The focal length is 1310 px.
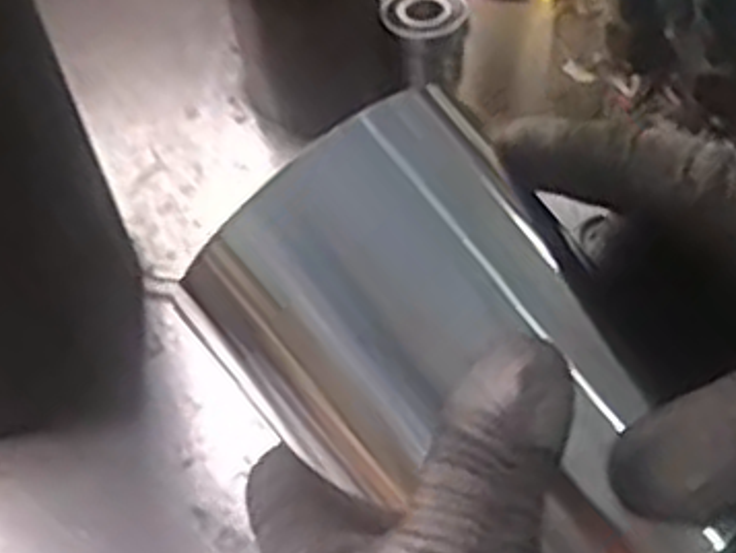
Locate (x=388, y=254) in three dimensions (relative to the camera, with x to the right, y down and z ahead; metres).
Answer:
(0.005, -0.005, 0.322)

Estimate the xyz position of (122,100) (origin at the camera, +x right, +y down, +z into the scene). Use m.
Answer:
(-0.114, -0.082, 0.633)

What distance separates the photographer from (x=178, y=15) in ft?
2.20

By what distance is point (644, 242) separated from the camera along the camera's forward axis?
1.070 ft

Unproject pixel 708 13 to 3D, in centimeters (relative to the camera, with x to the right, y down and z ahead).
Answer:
(17.2, -13.3, 65.0)

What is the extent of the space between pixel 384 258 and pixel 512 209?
0.115ft

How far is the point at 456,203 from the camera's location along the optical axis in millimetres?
326

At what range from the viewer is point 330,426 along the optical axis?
0.32m

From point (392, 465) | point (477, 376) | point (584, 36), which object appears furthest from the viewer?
point (584, 36)

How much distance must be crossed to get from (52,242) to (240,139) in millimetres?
137

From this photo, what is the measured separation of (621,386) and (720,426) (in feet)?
0.14

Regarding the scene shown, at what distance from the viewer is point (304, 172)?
0.33 m

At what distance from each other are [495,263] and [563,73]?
43.1cm

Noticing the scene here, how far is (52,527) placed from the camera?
0.49m

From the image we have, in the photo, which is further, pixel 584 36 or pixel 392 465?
pixel 584 36

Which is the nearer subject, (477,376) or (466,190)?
(477,376)

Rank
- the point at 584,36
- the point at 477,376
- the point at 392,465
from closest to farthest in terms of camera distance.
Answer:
the point at 477,376
the point at 392,465
the point at 584,36

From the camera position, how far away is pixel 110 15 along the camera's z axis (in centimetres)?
67.6

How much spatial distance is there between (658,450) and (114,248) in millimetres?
313

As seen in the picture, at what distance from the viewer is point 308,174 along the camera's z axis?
0.33 m

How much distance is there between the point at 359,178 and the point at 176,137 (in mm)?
298

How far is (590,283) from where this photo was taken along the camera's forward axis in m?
0.32
